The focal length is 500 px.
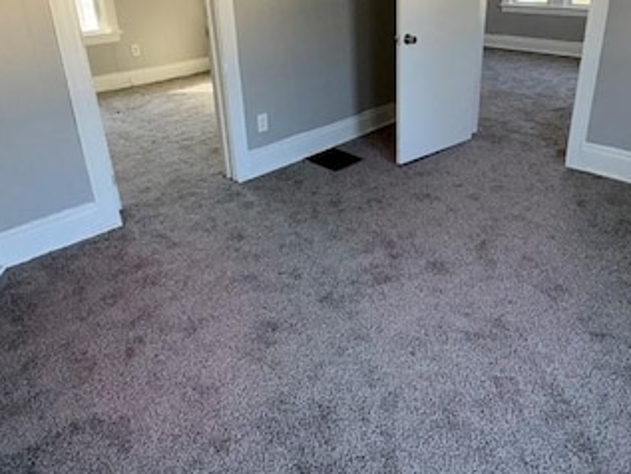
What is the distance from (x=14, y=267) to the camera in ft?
8.33

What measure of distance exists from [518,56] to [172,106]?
444 centimetres

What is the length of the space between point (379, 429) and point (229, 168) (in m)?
2.03

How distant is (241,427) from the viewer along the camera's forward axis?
170 centimetres

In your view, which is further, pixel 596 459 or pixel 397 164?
pixel 397 164

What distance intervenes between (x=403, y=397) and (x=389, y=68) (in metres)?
2.78

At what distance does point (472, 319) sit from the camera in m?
2.02

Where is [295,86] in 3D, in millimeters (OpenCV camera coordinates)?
(-126, -1035, 3265)

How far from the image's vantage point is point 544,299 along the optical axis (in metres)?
2.09

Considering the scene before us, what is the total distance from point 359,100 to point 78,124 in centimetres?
199

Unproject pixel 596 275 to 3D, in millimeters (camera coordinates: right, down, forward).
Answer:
(1251, 156, 2189)

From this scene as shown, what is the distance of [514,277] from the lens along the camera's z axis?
2.22m

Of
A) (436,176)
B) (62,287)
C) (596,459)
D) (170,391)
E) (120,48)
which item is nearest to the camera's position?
(596,459)

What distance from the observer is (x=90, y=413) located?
179cm

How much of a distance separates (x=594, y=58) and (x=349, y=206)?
1696mm

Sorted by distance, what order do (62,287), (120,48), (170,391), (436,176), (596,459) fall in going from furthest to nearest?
(120,48), (436,176), (62,287), (170,391), (596,459)

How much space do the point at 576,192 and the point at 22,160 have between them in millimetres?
2930

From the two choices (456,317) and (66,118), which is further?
(66,118)

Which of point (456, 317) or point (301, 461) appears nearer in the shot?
point (301, 461)

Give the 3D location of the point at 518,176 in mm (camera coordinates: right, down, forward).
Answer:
(1297, -400, 3055)

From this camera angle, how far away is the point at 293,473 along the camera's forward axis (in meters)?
1.56

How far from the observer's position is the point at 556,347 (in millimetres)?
1866

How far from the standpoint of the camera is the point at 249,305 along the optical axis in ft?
7.22
